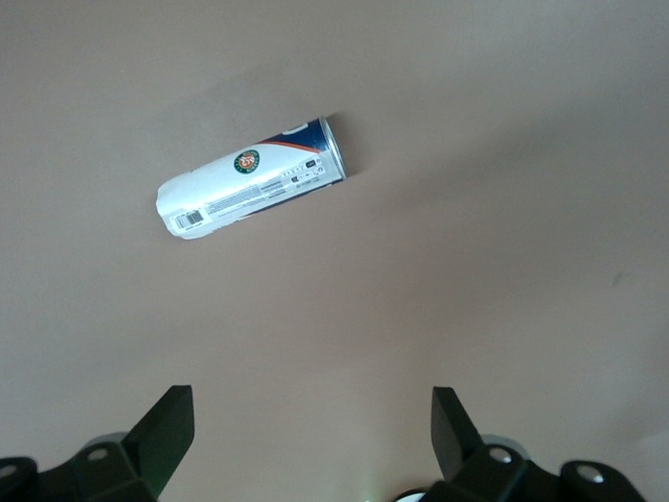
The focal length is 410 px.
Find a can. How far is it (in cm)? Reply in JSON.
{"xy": [298, 161], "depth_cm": 42.5}
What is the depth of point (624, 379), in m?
0.595
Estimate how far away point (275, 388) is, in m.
0.599
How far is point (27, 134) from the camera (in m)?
0.482
